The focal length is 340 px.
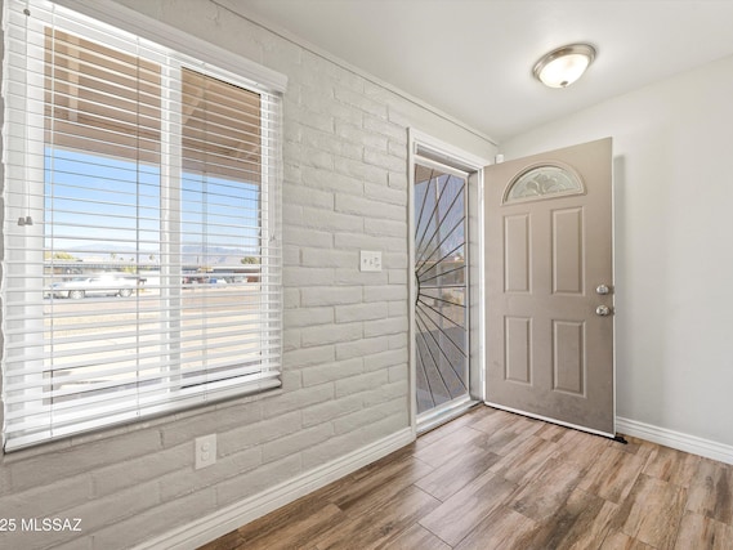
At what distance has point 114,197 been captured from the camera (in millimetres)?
1305

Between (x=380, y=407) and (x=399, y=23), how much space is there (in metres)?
2.09

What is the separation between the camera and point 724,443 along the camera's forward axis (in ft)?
6.45

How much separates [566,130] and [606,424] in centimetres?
217

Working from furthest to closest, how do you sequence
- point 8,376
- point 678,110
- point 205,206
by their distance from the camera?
point 678,110
point 205,206
point 8,376

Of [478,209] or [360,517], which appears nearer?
[360,517]

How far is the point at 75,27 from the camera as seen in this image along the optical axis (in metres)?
1.23

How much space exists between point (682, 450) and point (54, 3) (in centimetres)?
374

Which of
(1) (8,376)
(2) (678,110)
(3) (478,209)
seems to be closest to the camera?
(1) (8,376)

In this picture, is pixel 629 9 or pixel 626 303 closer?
pixel 629 9

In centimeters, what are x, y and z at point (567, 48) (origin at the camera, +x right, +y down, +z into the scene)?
(114, -128, 189)

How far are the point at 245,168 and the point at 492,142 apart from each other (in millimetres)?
2247

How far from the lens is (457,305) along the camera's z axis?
294 centimetres

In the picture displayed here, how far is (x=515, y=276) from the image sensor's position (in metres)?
2.65

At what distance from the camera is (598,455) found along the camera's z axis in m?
2.04

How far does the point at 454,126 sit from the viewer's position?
2603 mm

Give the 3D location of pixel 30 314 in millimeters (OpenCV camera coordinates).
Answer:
(-1108, 132, 1187)

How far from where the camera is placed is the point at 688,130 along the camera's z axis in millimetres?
2102

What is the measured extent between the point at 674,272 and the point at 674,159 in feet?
2.42

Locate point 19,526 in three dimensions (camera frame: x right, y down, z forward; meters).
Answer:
(-1.07, 0.78, 1.11)

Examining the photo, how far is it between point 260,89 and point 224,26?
265 mm

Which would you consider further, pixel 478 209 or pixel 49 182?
pixel 478 209

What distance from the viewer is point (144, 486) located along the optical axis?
132 cm
